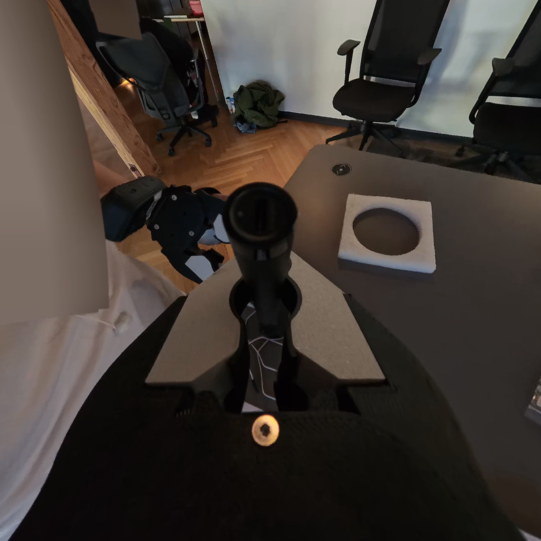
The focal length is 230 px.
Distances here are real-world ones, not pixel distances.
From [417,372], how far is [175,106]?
2.653 metres

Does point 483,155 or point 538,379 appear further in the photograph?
point 483,155

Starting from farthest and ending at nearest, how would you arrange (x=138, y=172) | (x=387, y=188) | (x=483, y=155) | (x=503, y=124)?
(x=138, y=172), (x=483, y=155), (x=503, y=124), (x=387, y=188)

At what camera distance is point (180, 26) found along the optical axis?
341.4cm

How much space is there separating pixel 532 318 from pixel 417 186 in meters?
0.226

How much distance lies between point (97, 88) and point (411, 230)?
2240mm

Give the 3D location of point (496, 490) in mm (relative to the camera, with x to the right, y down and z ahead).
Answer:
(186, 180, 192)

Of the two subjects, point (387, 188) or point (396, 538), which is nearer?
point (396, 538)

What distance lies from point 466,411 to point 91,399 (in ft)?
0.982

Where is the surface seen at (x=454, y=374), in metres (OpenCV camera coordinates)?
(0.187, 0.105, 0.238)

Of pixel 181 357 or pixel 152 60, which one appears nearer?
pixel 181 357

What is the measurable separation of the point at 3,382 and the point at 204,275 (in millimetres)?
173

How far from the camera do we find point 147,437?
0.049 meters

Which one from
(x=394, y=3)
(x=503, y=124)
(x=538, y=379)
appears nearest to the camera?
(x=538, y=379)

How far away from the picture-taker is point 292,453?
4.7 cm

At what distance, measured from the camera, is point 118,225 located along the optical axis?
0.180 metres

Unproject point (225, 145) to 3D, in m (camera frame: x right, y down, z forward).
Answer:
(-0.468, -1.305, 2.419)

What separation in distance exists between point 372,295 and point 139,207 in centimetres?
26.8

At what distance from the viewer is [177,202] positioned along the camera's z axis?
25.4 centimetres

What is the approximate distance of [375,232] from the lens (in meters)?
0.338

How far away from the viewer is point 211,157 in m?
2.342

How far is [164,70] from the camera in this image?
69.55 inches

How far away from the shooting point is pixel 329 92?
2.176 meters
